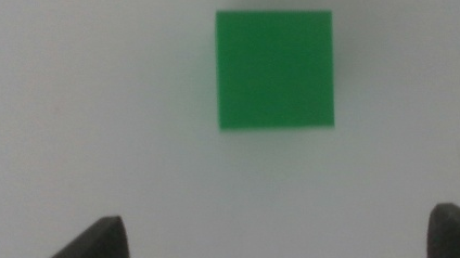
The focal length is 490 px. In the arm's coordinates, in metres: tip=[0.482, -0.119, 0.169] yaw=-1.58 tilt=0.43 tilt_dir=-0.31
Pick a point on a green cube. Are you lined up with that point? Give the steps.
Green cube: at (273, 42)
Going straight down, the gripper lands at: (242, 189)
Gap right in the image ≈ 0.011 m
Gap up in the image ≈ 0.065 m
Image right, in the arm's axes = (cos(yaw), sin(yaw)) = (cos(-1.58), sin(-1.58)) = (-0.009, -1.000)
Image up, in the arm's axes = (-sin(yaw), cos(yaw)) = (1.000, -0.009)
Move = gap right * image right + gap up * image up = 0.011 * (-0.009, -1.000) + 0.065 * (1.000, -0.009) = (0.065, -0.012) m
Target = tip + move = (0.482, -0.119) + (0.065, -0.012) = (0.547, -0.131) m
Length of the move = sqrt(0.065^2 + (-0.012)^2) = 0.066 m
Lined up (within 0.02 m)? 0.066 >= 0.02, so no
